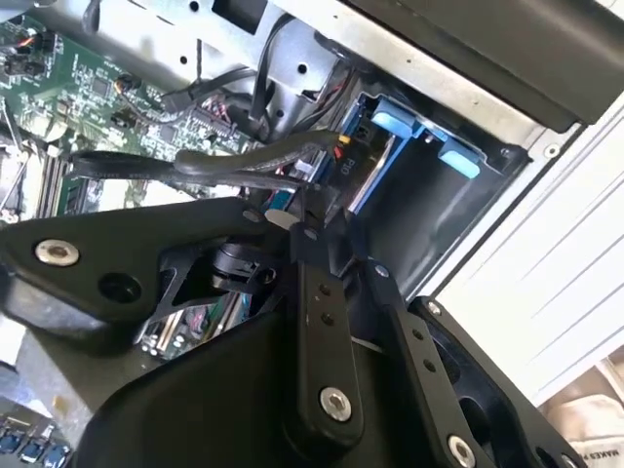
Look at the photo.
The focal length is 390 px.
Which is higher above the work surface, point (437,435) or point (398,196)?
point (437,435)
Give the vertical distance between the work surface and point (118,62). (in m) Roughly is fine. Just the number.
0.00
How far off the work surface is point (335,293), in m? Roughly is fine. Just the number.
0.23
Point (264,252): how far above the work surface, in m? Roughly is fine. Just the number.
0.22
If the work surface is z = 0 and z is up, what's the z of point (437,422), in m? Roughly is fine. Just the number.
0.26
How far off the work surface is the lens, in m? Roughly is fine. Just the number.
0.31
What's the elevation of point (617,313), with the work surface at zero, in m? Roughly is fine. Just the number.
0.00
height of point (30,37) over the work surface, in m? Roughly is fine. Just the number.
0.02
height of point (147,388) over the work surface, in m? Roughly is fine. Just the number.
0.27
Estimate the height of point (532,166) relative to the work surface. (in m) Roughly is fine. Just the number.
0.17
